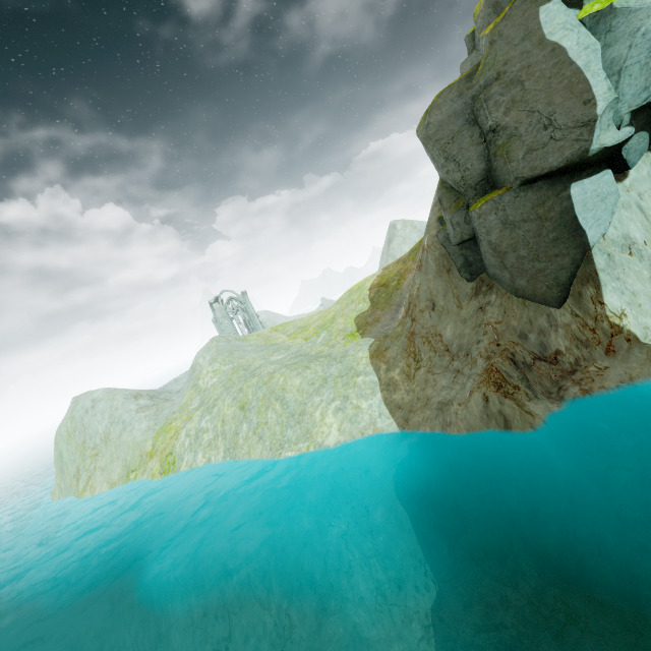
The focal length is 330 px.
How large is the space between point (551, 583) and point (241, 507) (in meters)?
14.8

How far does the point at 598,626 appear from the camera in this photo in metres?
9.75

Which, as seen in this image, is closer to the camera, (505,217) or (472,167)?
(505,217)

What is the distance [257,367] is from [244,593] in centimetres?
1553

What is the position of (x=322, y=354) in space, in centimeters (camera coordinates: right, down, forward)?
(-19, 219, 2456)

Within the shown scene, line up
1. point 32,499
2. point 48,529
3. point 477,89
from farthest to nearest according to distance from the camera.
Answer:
point 32,499
point 48,529
point 477,89

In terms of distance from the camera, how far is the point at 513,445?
39.9 feet

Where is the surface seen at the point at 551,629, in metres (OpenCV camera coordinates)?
(7.11, 9.54, 10.23)

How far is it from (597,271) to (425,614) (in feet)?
48.1

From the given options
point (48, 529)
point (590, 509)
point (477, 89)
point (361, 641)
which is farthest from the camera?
point (48, 529)

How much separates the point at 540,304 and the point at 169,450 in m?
27.1

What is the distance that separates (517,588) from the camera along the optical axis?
1123cm

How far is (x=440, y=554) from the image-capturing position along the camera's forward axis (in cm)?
1259

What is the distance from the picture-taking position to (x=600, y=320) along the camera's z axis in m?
12.8

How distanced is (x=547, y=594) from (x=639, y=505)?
414 cm

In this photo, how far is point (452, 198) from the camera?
49.0 feet

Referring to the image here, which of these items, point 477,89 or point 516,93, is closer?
point 516,93

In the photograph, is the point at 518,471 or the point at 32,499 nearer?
the point at 518,471

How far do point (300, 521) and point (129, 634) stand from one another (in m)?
14.1

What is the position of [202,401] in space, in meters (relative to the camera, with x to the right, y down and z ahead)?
(-10.74, 6.64, 28.53)

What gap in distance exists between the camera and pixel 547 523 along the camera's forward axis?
1130cm

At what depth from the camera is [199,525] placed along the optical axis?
65.2ft

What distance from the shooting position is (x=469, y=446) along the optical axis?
1323 cm
